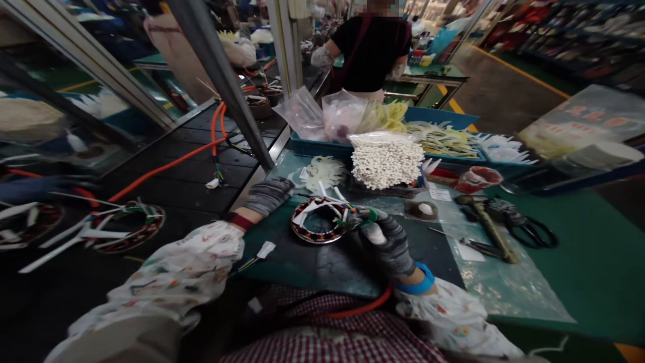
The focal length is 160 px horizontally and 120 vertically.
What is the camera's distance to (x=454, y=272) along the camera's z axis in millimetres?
338

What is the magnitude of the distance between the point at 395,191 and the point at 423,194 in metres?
0.10

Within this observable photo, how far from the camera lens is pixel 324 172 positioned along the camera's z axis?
0.47 metres

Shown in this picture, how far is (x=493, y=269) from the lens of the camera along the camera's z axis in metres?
0.34

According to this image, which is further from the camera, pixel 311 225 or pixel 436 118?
pixel 436 118

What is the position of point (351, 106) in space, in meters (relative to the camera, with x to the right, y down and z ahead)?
(0.078, -0.252, 0.396)

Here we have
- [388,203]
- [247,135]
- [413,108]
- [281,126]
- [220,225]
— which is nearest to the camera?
[220,225]

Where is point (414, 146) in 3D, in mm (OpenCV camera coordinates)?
(208, -105, 347)

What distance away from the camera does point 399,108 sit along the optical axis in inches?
16.10

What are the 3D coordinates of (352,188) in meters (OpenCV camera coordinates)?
(0.092, 0.021, 0.444)

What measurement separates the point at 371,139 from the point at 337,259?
14.19 inches

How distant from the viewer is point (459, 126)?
20.45 inches

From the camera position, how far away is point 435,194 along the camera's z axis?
0.46 m

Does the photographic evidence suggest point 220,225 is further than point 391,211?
No

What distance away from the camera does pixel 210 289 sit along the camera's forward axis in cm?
26.7

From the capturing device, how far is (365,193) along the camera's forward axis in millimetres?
451

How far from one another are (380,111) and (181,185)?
62.1 centimetres

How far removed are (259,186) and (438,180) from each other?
506mm

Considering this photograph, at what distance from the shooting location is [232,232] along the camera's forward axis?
288 millimetres

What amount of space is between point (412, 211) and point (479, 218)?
165mm

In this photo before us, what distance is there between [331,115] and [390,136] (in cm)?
18.1

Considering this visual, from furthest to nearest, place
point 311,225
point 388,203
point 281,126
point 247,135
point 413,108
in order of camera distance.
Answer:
1. point 281,126
2. point 413,108
3. point 388,203
4. point 311,225
5. point 247,135

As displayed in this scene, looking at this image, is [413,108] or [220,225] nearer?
[220,225]
